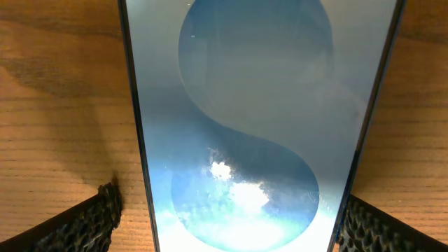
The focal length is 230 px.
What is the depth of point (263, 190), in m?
0.083
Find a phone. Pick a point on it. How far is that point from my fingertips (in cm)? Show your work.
Where the fingertips would meet: pixel (223, 206), depth ≈ 9.5 cm
Phone: pixel (257, 71), depth ≈ 6.8 cm
Forward = object depth - fingertip depth = 6.8 - 9.5 = -2.7 cm
Right of the fingertips ≈ 1.0 cm
Down from the fingertips ≈ -5.0 cm
Distance = √(forward² + right² + down²) = √((-2.7)² + 1.0² + (-5.0)²) = 5.8 cm
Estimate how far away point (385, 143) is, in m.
0.083
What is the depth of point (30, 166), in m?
0.093
